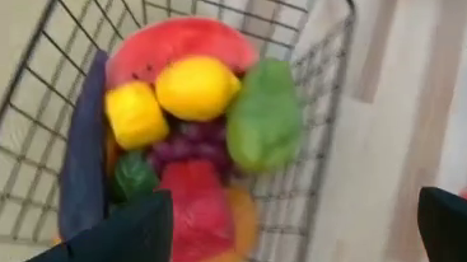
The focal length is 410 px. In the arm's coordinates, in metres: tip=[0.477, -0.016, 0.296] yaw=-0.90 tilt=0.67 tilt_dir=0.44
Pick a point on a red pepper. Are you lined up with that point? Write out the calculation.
Red pepper: at (201, 215)
Going straight down, the gripper lands at: (223, 244)
Gap right in the picture ~ -0.017 m
Gap up in the picture ~ 0.019 m
Picture right, in the arm's axes = (cos(yaw), sin(yaw)) = (cos(-0.90), sin(-0.90)) = (0.622, -0.783)
Picture up, in the arm's axes = (-sin(yaw), cos(yaw)) = (0.783, 0.622)
Move = gap right * picture right + gap up * picture up = -0.017 * (0.622, -0.783) + 0.019 * (0.783, 0.622) = (0.004, 0.025) m
New position = tip + move = (0.477, -0.016) + (0.004, 0.025) = (0.481, 0.009) m
Distance to move = sqrt(0.004**2 + 0.025**2) = 0.025 m
Lined up (within 0.02 m)? 0.025 >= 0.02, so no
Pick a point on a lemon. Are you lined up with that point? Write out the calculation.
Lemon: at (196, 82)
Going straight down, the gripper lands at: (223, 244)
Gap right in the picture ~ -0.025 m
Gap up in the picture ~ 0.127 m
Picture right, in the arm's axes = (cos(yaw), sin(yaw)) = (cos(-0.90), sin(-0.90)) = (0.622, -0.783)
Picture up, in the arm's axes = (-sin(yaw), cos(yaw)) = (0.783, 0.622)
Move = gap right * picture right + gap up * picture up = -0.025 * (0.622, -0.783) + 0.127 * (0.783, 0.622) = (0.084, 0.099) m
New position = tip + move = (0.477, -0.016) + (0.084, 0.099) = (0.561, 0.083) m
Distance to move = sqrt(0.084**2 + 0.099**2) = 0.130 m
Lined up (within 0.02 m)? 0.130 >= 0.02, so no
